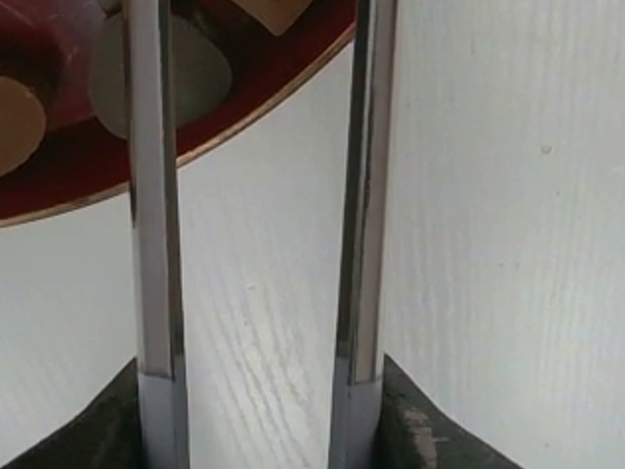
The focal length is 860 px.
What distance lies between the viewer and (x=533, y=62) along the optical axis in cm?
22.1

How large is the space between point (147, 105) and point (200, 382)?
0.194 meters

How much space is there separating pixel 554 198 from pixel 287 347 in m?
0.094

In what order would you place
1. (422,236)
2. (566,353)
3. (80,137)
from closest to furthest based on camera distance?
(80,137), (422,236), (566,353)

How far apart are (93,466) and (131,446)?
0.011 m

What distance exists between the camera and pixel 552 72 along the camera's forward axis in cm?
22.2

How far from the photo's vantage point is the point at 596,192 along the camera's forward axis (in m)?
0.246

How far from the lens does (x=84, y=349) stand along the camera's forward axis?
273 millimetres

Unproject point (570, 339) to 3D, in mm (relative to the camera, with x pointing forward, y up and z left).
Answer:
(279, -34, -83)

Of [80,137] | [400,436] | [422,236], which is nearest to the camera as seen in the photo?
[400,436]

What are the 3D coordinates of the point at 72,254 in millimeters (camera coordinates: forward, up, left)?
(250, -6, 71)

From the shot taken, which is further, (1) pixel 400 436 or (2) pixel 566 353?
(2) pixel 566 353

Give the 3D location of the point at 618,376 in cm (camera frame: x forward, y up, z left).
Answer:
(29.1, -4.8, -10.2)

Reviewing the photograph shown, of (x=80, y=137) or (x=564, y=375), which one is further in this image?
(x=564, y=375)

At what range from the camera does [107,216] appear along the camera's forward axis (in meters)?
0.242

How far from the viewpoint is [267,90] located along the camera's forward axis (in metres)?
0.192

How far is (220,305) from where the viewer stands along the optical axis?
0.264 metres

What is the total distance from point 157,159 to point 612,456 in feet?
0.868

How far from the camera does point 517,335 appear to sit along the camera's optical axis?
277mm

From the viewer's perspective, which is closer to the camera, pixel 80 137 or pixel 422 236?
pixel 80 137

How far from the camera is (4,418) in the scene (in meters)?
0.290

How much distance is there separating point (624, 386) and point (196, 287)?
14.9cm
